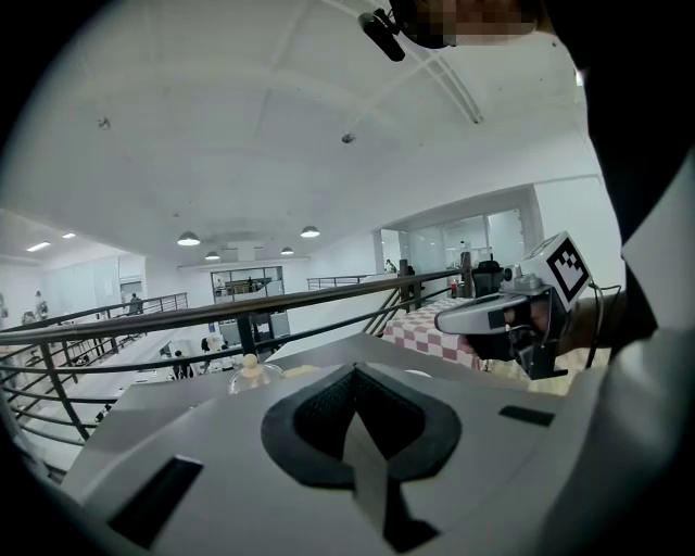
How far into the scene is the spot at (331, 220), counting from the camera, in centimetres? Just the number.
517.8
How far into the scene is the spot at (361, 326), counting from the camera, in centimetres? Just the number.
292.6
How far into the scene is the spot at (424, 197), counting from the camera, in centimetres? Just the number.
281.6
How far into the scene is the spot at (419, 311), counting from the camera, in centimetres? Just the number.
130.9
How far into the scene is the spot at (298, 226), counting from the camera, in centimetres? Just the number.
602.3
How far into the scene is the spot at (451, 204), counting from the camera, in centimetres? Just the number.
265.7
